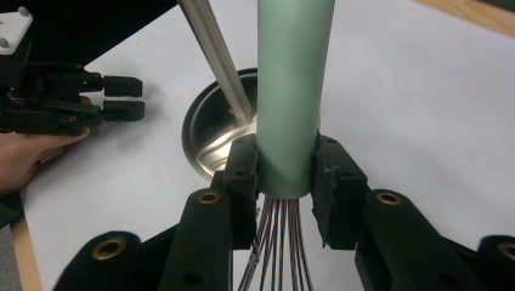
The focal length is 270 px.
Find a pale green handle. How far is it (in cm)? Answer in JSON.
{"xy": [294, 21], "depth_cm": 7.5}
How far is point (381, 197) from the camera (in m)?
0.073
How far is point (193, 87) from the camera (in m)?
0.325
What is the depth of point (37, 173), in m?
0.311
